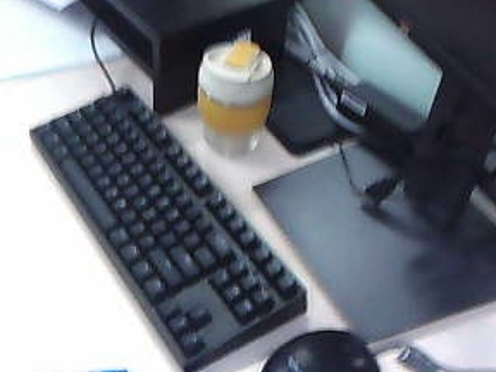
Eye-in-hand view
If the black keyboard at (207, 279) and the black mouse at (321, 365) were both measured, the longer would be the black keyboard.
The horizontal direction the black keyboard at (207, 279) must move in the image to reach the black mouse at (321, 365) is right.
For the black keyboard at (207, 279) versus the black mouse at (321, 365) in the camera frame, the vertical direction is up.
